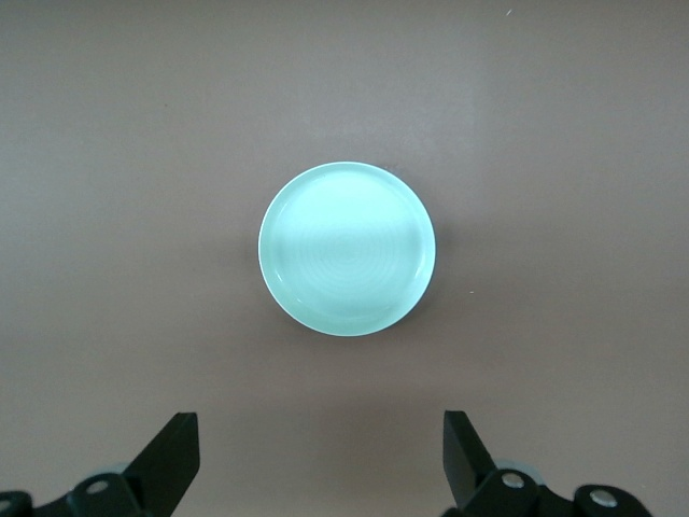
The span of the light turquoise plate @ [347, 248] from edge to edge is 18.3 centimeters.
